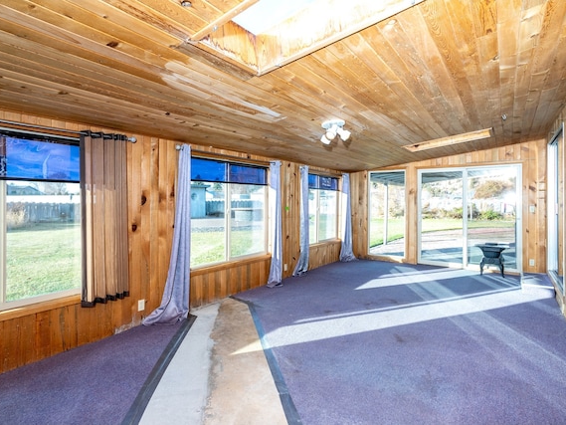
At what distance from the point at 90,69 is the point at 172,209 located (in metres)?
2.06

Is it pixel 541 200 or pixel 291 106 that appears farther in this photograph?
pixel 541 200

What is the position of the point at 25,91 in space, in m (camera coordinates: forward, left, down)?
(1.95, 1.79, -0.84)

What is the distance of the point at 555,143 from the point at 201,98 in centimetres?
532

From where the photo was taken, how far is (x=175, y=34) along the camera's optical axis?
1.44 m

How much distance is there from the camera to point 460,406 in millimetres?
2010

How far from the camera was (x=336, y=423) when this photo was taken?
72.6 inches

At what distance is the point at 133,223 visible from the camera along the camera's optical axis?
321cm

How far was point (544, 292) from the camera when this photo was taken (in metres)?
4.40

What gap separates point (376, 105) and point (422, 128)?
138 cm

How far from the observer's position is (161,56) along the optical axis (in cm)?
162

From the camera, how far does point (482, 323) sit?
3.37 metres

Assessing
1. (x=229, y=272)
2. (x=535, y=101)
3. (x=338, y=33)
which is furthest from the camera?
(x=229, y=272)

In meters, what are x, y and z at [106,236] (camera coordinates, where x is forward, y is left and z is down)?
(2.86, 1.78, 0.24)

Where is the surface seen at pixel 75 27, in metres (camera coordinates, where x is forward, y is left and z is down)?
(1.32, 0.97, -0.86)

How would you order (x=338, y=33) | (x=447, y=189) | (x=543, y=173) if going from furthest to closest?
(x=447, y=189), (x=543, y=173), (x=338, y=33)

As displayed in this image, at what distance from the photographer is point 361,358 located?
103 inches

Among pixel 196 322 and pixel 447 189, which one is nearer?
pixel 196 322

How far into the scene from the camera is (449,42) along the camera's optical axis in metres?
1.81

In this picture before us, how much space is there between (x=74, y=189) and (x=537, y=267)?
7207 millimetres

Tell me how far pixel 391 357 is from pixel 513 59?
2525 millimetres

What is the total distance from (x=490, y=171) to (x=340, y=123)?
4.42 metres

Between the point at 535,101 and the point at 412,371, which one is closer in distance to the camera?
the point at 412,371
